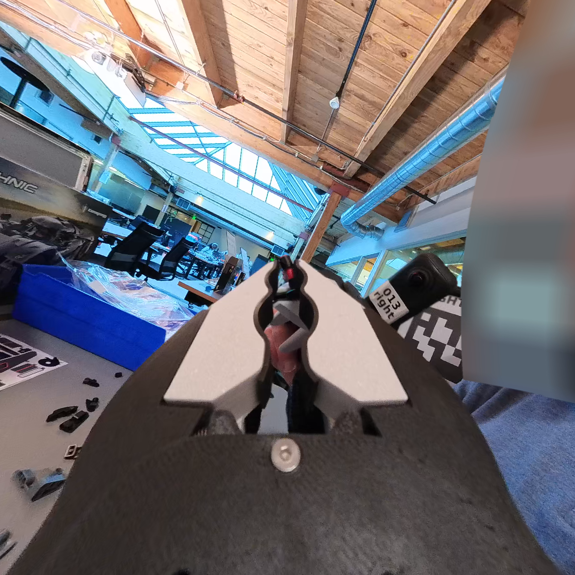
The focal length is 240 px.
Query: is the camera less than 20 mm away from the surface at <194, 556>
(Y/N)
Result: N
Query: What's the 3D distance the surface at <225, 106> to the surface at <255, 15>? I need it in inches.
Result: 66.5 in or so.
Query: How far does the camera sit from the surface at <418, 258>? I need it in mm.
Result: Somewhere near 229 mm.
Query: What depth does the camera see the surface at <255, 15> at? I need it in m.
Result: It's about 2.560 m away.
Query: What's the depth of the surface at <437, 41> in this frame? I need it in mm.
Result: Estimated at 1846 mm.
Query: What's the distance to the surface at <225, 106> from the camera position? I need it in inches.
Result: Roughly 160.9 in from the viewpoint.
